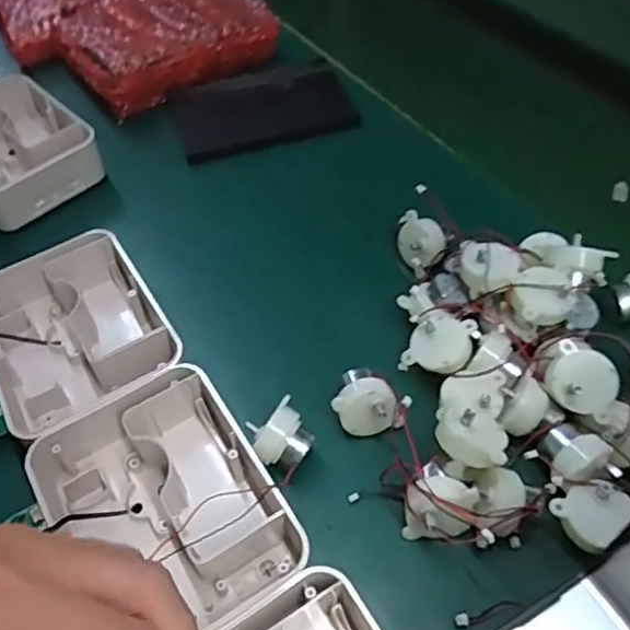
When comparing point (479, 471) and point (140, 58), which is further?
point (140, 58)

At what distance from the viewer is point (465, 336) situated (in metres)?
0.36

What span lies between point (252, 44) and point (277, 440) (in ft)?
1.29

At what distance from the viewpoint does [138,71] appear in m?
0.53

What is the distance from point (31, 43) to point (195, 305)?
1.025ft

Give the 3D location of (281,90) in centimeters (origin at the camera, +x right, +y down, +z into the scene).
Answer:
(-3.0, -19.9, 56.2)

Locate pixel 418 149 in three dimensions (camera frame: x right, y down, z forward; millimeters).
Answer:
(84, -135, 524)

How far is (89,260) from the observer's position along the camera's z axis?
40.6cm

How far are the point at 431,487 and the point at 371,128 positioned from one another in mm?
324

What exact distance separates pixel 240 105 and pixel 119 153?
4.45 inches

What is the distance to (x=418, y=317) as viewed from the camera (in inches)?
15.11

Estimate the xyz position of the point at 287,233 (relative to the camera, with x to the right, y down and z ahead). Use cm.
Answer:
(-2.3, -6.5, 51.3)

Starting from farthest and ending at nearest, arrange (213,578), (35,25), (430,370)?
(35,25) → (430,370) → (213,578)

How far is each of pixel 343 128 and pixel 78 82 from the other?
0.831ft

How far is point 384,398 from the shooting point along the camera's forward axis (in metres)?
0.35

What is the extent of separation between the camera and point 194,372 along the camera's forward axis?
34.0cm

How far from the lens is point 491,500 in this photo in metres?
0.31

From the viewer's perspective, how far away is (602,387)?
0.33 m

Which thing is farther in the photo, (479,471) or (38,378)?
(38,378)

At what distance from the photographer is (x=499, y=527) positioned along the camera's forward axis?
309mm

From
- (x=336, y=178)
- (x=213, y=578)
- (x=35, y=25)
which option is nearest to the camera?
(x=213, y=578)

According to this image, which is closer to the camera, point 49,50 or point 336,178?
point 336,178

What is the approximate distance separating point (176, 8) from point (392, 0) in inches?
20.34
